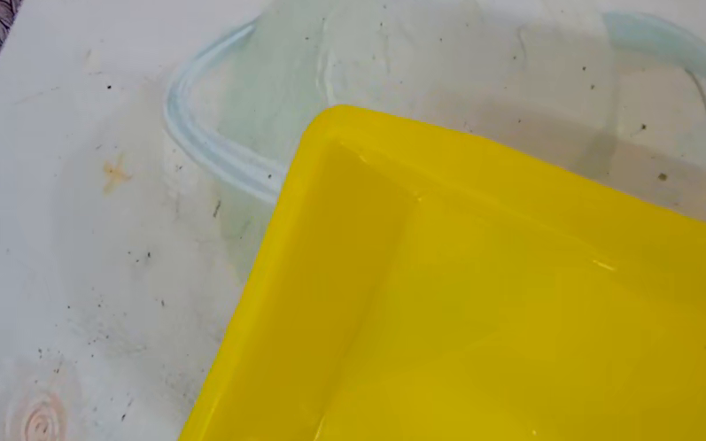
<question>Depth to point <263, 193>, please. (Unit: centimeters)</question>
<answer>It's about 29.9 centimeters away.</answer>
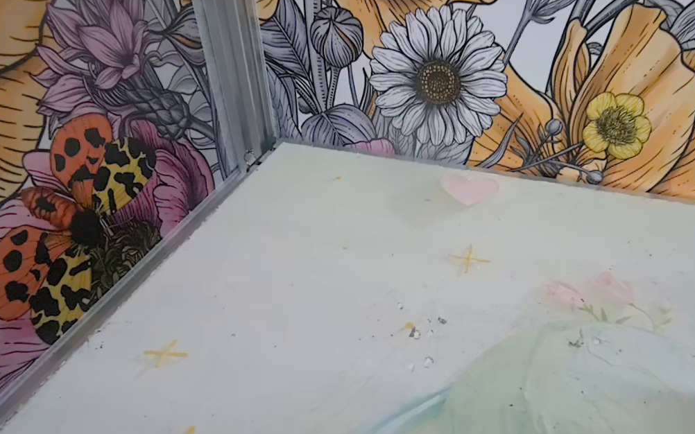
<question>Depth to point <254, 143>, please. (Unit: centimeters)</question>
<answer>It's about 52.2 centimeters away.</answer>
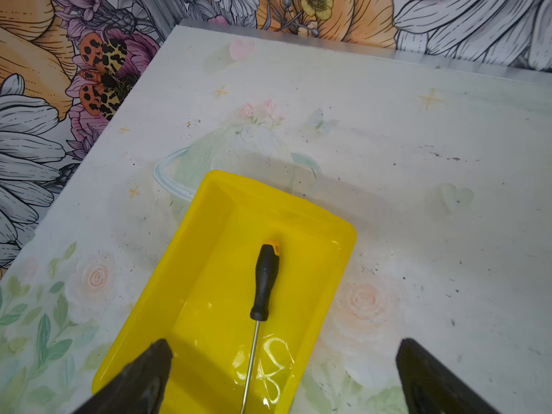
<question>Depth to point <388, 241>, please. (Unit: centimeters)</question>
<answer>It's about 26.7 centimeters away.</answer>
